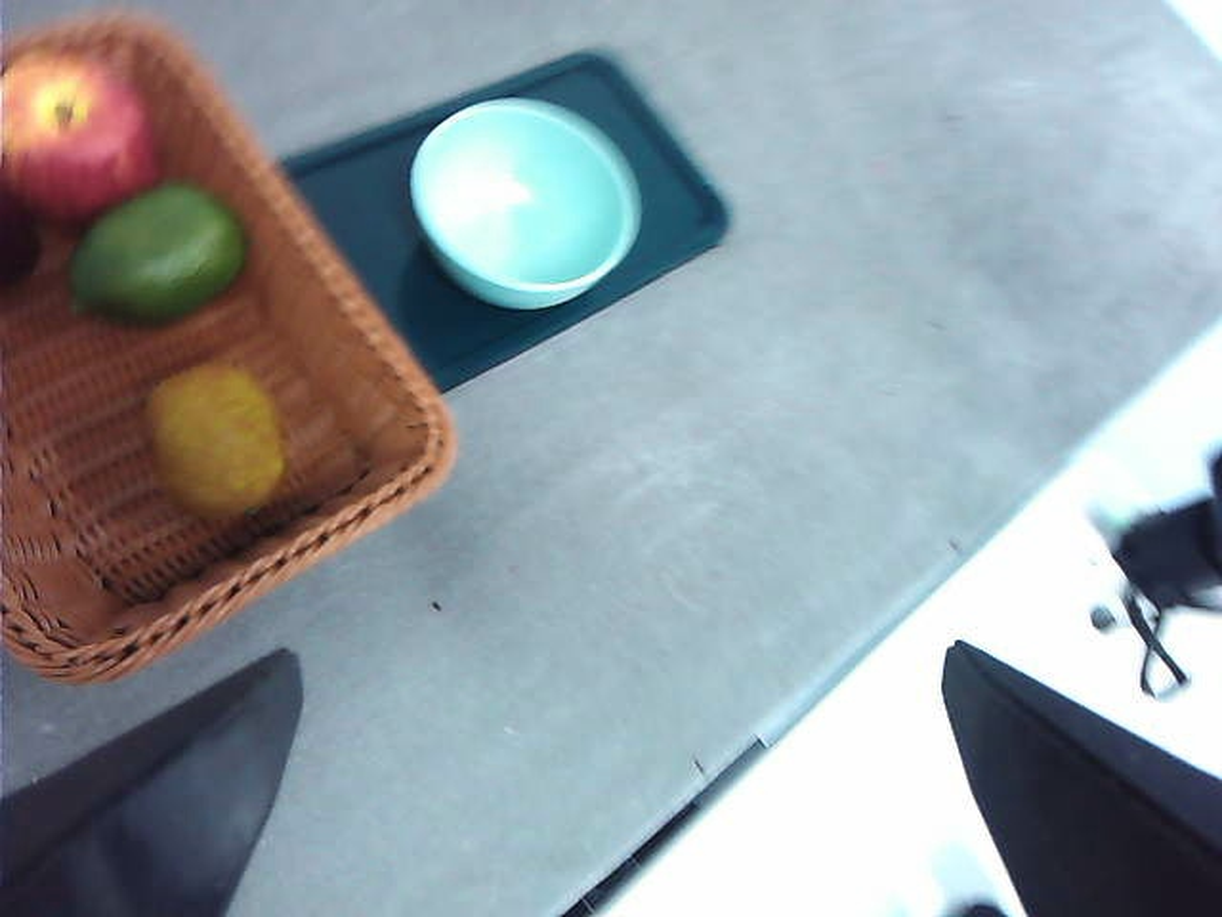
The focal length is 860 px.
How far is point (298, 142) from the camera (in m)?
0.51
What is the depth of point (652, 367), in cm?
52.7
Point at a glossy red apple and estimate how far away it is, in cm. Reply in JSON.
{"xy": [75, 132], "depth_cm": 39.0}
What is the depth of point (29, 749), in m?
0.37
